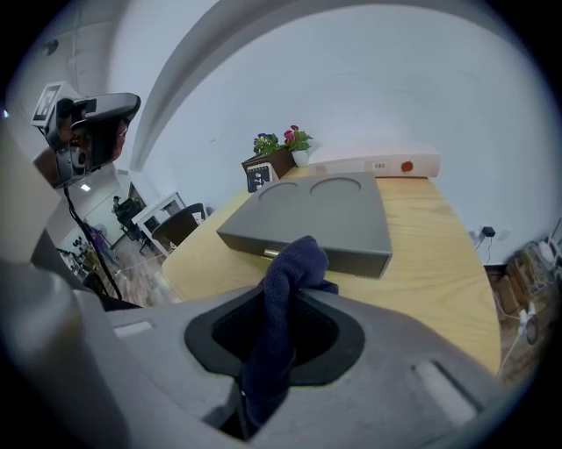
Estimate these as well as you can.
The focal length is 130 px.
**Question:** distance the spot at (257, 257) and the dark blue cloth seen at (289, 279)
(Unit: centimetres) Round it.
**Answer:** Somewhere around 12 centimetres.

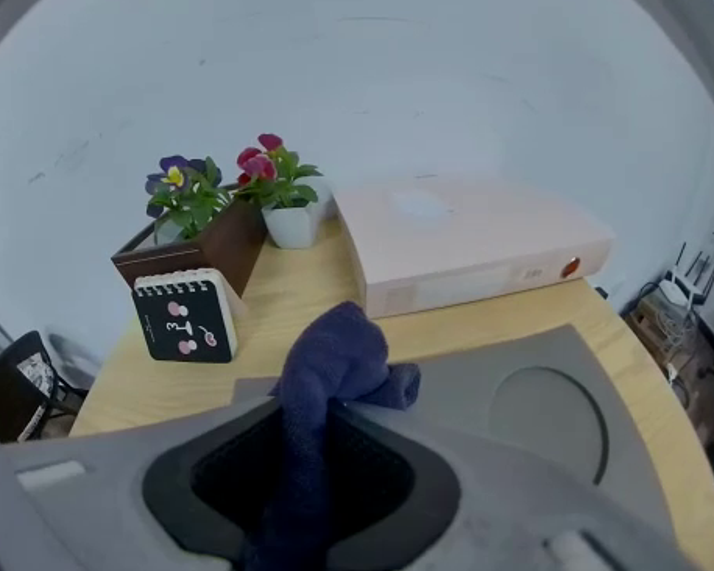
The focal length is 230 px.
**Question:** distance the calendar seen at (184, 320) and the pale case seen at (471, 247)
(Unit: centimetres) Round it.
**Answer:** Somewhere around 27 centimetres.

